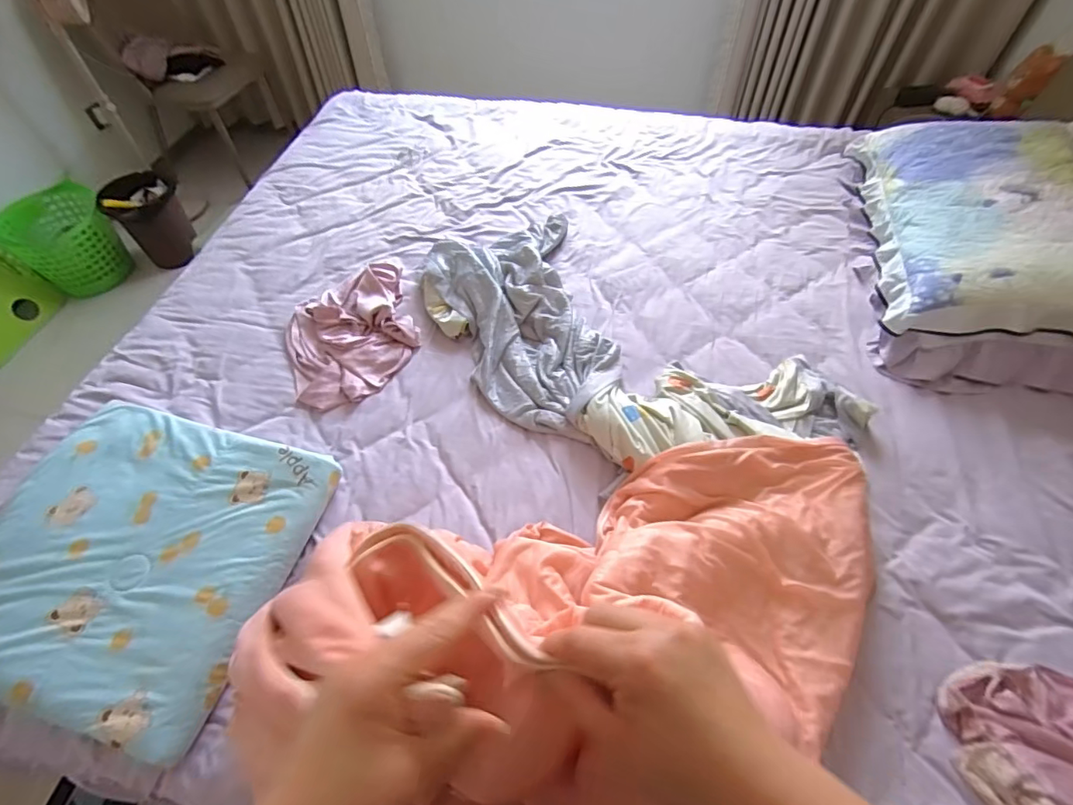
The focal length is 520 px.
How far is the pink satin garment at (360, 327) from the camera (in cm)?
115.6
